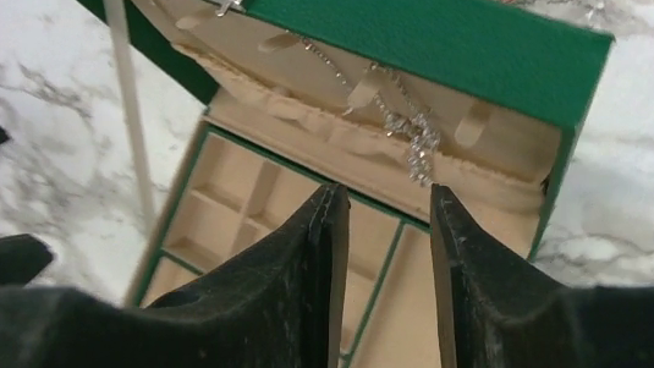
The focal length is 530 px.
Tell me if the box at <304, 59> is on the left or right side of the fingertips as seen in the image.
Left.
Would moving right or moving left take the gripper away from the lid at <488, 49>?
Left.
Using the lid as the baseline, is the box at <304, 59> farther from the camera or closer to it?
Farther.
